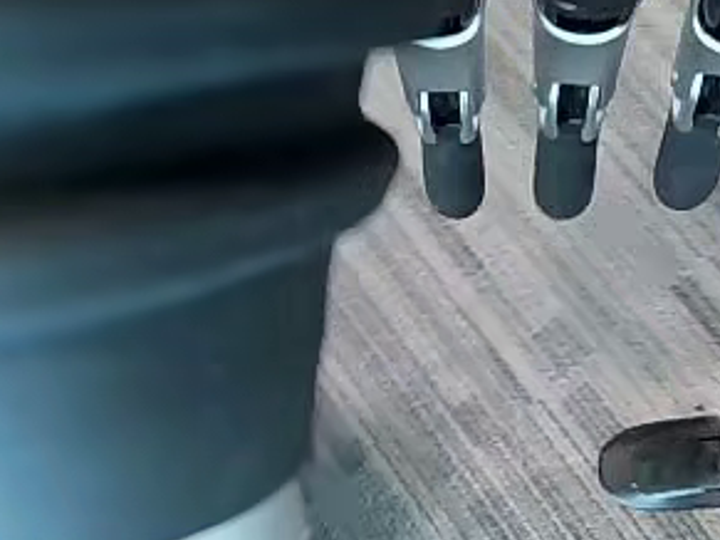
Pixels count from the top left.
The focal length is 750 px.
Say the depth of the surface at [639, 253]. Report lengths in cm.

59.0 cm.

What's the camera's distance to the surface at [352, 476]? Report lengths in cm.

63.4 cm.

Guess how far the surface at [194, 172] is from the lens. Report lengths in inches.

2.6 in.

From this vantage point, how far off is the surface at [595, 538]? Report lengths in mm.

546 mm.

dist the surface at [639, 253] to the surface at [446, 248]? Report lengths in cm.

16.5 cm.

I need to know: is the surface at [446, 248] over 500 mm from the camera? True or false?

True.

